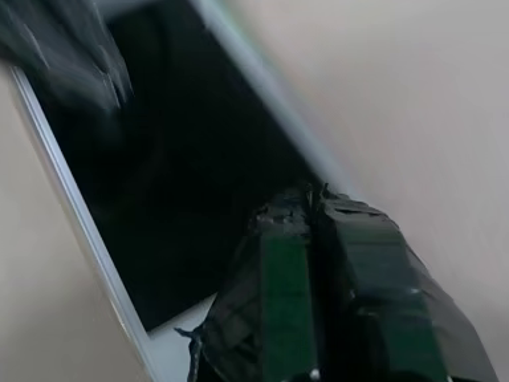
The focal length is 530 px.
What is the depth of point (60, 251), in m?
0.121
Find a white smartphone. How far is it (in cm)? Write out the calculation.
Pixel: (184, 27)
Opposite edges: (76, 220), (285, 85)
Size in the image = sqrt((285 - 76)^2 + (220 - 85)^2) = 249 px
True size: about 6.2 cm
Depth = focal length * true size / size in the image = 530 * 6.2 / 249 = 13.2 cm
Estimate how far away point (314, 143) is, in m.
0.129
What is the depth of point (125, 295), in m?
0.117
